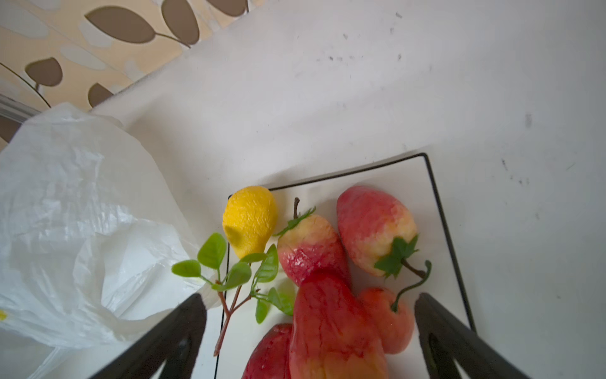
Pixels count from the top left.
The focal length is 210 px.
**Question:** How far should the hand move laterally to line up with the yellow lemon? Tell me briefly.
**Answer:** Maybe 5.0 cm left.

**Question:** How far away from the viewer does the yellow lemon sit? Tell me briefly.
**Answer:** Around 19.0 cm.

